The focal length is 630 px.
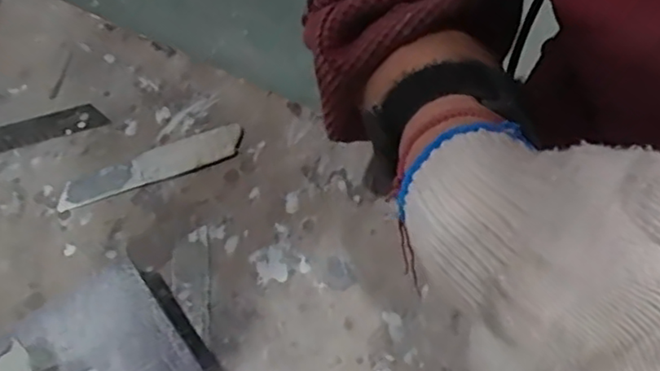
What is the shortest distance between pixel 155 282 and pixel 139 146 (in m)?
0.082

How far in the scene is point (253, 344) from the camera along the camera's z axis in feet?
1.006

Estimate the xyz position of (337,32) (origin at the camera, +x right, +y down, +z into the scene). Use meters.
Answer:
(0.003, -0.060, 0.248)

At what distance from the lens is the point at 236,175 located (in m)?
0.348

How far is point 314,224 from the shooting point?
1.102ft

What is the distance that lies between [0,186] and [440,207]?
266 mm

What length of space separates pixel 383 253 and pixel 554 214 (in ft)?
0.566

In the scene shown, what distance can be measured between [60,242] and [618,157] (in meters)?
0.277

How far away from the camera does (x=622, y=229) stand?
0.146 metres

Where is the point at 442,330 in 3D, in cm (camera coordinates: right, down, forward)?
(5.5, 7.1, 31.1)

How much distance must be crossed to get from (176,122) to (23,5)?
14.6cm

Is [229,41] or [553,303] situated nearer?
[553,303]

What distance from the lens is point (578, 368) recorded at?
0.493ft

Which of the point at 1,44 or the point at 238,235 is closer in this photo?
the point at 238,235

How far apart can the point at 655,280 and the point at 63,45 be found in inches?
14.37

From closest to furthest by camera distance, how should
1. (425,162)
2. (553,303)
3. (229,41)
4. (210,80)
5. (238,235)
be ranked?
1. (553,303)
2. (425,162)
3. (238,235)
4. (210,80)
5. (229,41)

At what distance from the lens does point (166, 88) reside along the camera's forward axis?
0.378m

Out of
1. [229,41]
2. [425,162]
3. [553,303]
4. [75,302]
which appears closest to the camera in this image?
[553,303]

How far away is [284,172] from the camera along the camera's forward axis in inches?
13.83

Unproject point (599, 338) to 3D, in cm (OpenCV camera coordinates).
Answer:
(6.3, 3.6, 14.8)

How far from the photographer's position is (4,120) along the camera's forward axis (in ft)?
1.209

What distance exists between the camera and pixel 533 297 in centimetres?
15.8
